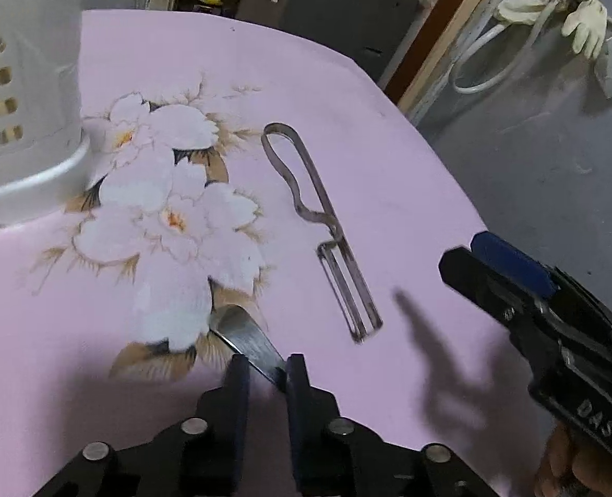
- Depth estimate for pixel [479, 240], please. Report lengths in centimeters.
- Depth: 17.3 cm.
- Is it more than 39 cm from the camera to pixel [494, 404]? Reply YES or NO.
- NO.
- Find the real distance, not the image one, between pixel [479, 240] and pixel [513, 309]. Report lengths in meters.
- That's roughly 0.078 m.
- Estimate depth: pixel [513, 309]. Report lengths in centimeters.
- Looks like 10.4 cm.
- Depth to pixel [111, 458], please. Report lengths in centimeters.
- About 5.1 cm.
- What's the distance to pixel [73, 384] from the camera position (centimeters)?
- 8.5 cm from the camera.
